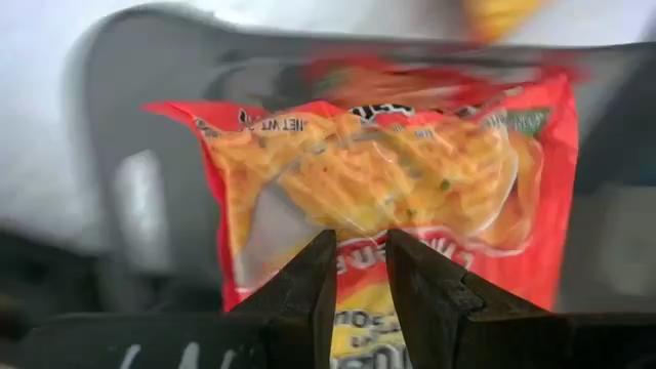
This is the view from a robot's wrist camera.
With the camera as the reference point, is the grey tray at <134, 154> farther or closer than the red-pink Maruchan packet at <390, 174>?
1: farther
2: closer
1: farther
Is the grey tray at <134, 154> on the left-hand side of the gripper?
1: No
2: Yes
2: Yes
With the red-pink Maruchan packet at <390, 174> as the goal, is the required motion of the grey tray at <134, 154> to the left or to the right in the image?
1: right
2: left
1: right
